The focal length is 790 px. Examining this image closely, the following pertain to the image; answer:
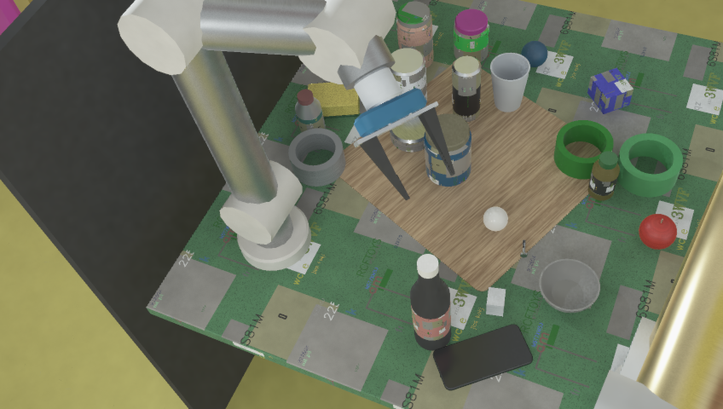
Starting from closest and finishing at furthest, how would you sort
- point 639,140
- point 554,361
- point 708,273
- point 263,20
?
point 708,273 < point 263,20 < point 554,361 < point 639,140

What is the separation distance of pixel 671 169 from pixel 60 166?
1008 mm

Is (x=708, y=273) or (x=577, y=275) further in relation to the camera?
(x=577, y=275)

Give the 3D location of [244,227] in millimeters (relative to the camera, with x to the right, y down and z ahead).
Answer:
(-194, 37, 1299)

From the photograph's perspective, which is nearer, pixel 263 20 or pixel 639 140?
pixel 263 20

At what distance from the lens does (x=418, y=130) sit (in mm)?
1483

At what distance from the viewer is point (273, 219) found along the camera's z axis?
127.5cm

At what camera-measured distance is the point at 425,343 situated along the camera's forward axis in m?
1.253

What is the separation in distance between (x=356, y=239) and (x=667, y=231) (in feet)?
1.717

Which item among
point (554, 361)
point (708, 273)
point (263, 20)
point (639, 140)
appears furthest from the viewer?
point (639, 140)

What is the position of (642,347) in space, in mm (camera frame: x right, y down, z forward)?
(369, 188, 1033)

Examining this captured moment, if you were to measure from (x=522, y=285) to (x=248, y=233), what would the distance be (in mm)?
467

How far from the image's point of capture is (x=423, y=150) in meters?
1.500

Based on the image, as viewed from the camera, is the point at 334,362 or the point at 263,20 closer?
the point at 263,20

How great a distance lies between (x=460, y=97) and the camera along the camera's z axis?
4.817 ft

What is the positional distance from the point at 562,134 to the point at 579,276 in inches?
10.85

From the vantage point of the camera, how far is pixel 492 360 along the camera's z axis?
4.073 ft

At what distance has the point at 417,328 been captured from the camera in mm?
1226

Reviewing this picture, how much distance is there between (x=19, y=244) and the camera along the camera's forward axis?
7.922ft

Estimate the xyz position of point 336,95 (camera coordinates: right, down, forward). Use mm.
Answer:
(-50, -217, 1557)

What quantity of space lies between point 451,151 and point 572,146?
0.264 meters

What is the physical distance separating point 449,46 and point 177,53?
81.4cm

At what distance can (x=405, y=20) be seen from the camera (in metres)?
1.519
